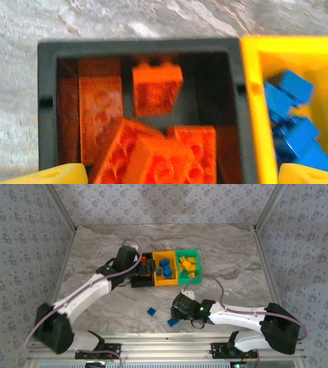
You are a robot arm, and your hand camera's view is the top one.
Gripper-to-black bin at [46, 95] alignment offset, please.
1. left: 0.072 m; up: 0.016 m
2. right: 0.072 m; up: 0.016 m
1
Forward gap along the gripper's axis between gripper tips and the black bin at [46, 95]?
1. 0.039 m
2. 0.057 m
1
